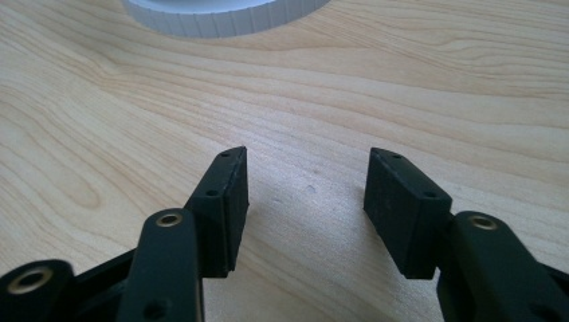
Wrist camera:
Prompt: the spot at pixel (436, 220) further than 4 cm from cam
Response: Yes.

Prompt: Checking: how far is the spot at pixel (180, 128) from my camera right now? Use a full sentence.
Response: The spot at pixel (180, 128) appears at a camera distance of 13.6 cm.

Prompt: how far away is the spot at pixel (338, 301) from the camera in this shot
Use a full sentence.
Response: In this image, the depth of the spot at pixel (338, 301) is roughly 9.4 cm.

